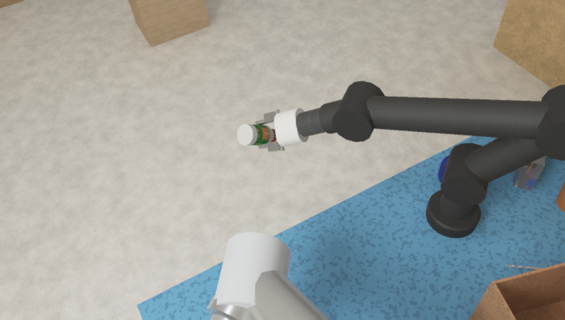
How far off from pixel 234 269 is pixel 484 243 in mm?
538

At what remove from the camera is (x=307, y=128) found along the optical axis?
967mm

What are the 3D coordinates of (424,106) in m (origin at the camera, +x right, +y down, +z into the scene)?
(0.239, -0.091, 0.826)

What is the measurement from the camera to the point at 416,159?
76.77 inches

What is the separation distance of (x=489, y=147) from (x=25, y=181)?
1.83 m

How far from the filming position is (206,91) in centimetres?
228.3

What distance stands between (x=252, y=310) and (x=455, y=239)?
0.49 metres

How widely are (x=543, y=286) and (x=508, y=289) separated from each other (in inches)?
3.00

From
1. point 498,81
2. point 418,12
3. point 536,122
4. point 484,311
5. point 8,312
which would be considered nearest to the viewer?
point 536,122

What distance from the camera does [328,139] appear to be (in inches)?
80.64

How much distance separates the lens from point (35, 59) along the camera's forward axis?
2522mm

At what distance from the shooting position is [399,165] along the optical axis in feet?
6.36

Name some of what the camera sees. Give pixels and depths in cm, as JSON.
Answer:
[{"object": "bottle", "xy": [255, 135], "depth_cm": 102.6}]

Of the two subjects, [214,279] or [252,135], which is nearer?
[214,279]

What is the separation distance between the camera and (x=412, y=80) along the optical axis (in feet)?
7.38

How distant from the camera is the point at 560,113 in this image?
70.0 centimetres

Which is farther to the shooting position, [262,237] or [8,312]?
[8,312]

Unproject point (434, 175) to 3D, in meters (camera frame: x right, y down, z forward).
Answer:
(0.337, 0.033, 1.081)
